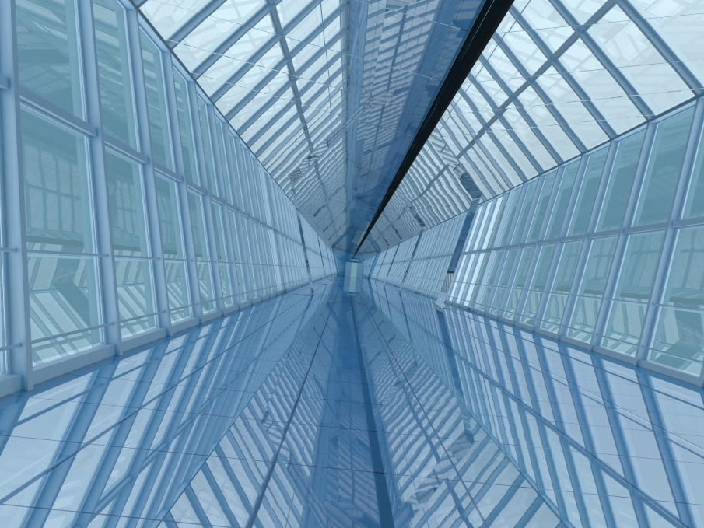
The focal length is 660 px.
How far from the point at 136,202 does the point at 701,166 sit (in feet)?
92.3

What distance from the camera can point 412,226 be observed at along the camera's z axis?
44944 mm

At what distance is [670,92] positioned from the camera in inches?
418

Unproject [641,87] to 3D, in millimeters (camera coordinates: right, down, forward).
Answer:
(4574, -2677, 10065)

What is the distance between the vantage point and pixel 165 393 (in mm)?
5577

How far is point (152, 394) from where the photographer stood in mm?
5470

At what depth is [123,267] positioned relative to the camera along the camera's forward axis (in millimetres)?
24583

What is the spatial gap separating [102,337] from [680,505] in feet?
187

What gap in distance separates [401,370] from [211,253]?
621 centimetres

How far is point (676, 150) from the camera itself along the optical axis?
34.6m

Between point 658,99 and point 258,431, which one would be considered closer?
point 258,431

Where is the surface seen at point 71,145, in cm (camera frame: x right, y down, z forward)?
(-1298, -530, 3029)

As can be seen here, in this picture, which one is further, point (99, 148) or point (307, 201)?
point (307, 201)

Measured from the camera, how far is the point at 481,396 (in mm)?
6838

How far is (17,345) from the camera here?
16.9 feet

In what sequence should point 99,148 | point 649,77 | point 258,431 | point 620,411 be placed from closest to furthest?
point 258,431, point 620,411, point 99,148, point 649,77

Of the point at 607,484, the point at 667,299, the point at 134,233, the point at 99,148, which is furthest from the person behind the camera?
the point at 667,299

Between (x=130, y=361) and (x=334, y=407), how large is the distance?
2.34m

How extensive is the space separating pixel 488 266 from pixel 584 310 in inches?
280

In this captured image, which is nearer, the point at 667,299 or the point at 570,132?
the point at 570,132

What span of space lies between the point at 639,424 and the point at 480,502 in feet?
10.1

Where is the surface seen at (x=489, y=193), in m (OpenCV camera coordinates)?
(5.31, -2.64, 25.80)

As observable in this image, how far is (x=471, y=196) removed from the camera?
2656 centimetres
